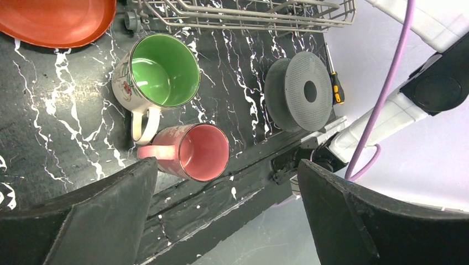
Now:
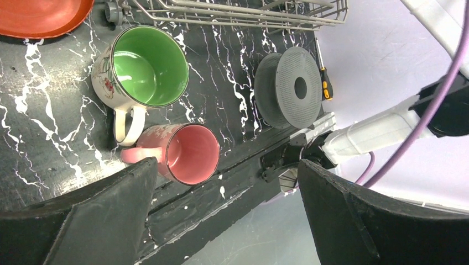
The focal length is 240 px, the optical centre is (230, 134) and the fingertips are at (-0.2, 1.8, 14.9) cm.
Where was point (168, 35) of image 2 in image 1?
[181, 42]
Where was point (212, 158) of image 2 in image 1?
[223, 156]
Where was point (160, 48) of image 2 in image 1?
[173, 54]
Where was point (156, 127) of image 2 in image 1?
[170, 128]
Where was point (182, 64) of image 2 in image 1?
[194, 68]
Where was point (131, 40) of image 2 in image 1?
[147, 47]
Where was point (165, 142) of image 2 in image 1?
[178, 140]
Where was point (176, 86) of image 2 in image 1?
[188, 88]
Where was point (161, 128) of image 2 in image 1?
[174, 128]
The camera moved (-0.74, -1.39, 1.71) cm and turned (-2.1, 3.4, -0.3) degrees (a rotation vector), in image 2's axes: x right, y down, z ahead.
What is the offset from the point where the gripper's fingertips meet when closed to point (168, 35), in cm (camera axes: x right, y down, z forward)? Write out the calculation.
In image 1: (181, 42)
Lens distortion: small
Corrected for the turn = (181, 42) rotated by (2.1, -3.4, 0.3) degrees = (166, 30)
Parallax in y = 30 − 35 = -5 px, too small to triangulate
Estimated depth ≈ 30.9 cm
Right of the camera ≈ -8.0 cm
Down from the camera ≈ -12.9 cm
Offset = (right, down, depth) − fingertips = (-8.0, -12.9, 30.9) − (-0.2, 1.8, 14.9) = (-7.8, -14.7, 16.0) cm
Between the fingers? no
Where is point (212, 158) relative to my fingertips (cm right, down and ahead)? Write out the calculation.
In image 1: (223, 156)
Lens distortion: small, but the shift is too small to rely on once the turn is undone
Estimated depth ≈ 35.4 cm
Right of the camera ≈ -2.6 cm
Down from the camera ≈ 3.4 cm
Offset = (right, down, depth) − fingertips = (-2.6, 3.4, 35.4) − (-0.2, 1.8, 14.9) = (-2.4, 1.6, 20.5) cm
Between the fingers? no
